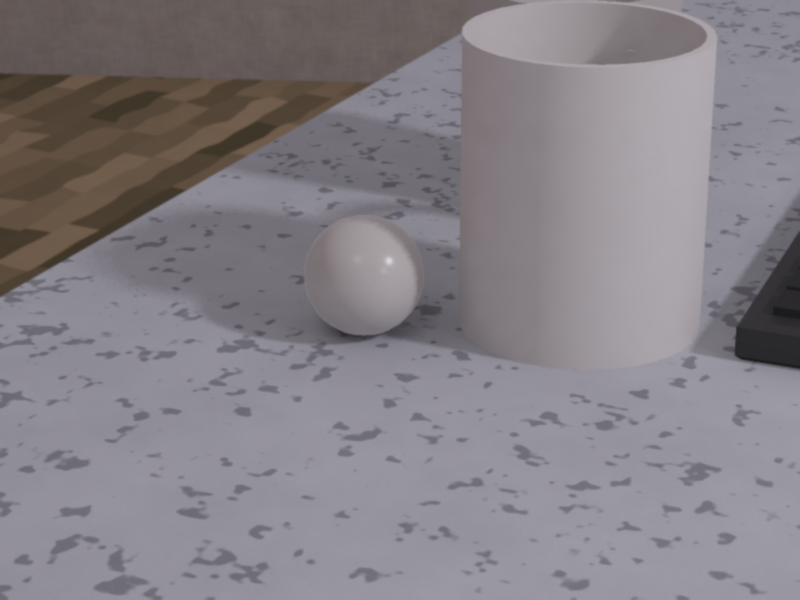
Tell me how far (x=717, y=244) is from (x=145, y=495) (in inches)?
10.73

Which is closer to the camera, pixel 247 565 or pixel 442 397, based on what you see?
pixel 247 565

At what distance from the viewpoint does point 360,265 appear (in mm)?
656

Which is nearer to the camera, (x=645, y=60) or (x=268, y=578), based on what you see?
(x=268, y=578)

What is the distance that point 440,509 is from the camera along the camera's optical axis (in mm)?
569

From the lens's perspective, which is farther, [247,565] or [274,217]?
[274,217]

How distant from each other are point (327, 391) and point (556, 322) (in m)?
0.076

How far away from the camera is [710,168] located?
83.7cm

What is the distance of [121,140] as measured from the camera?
3429 mm

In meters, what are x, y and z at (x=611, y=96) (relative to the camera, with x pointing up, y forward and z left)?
(0.062, 0.620, -0.064)

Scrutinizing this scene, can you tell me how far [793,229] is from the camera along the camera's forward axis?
30.38 inches

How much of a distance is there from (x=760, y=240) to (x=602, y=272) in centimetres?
13.9

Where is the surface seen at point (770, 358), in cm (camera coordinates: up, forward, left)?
(-1.9, 65.5, -11.9)

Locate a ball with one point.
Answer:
(364, 275)

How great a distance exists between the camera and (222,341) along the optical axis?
0.676 m

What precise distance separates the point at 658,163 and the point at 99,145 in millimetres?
2840

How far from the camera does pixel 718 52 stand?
3.272 feet

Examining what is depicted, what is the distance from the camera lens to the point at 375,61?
146.61 inches
